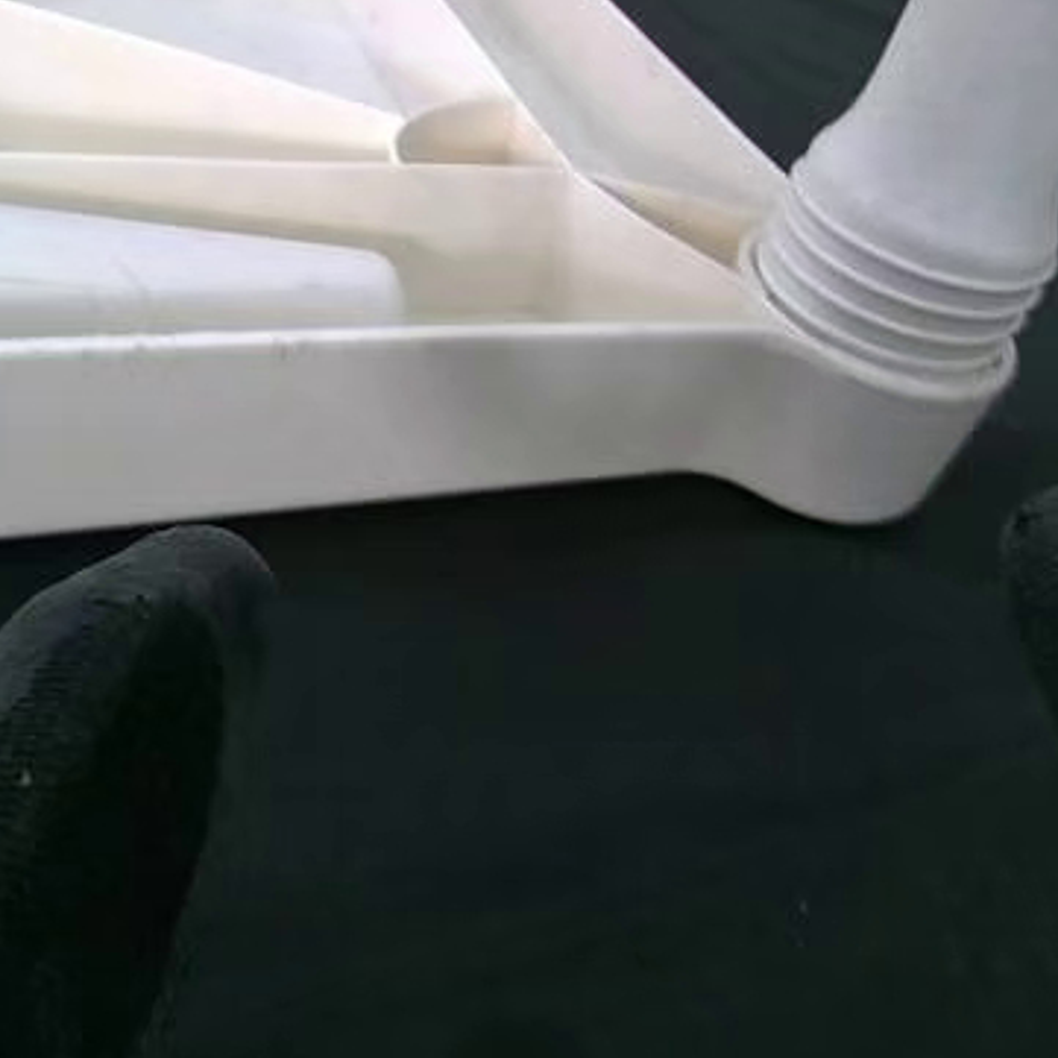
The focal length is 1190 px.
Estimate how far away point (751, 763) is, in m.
0.190
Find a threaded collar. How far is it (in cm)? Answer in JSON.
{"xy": [898, 271], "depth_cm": 20.1}
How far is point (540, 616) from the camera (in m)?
0.202
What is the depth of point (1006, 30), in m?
0.178
